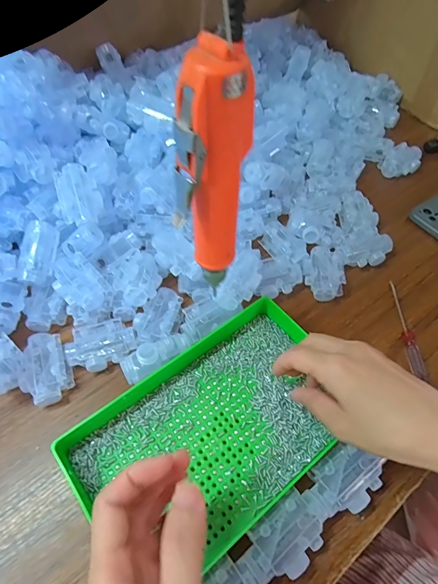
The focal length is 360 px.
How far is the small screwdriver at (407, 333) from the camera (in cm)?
40.7
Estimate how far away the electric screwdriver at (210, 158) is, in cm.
24.5
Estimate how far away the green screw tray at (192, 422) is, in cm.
32.7
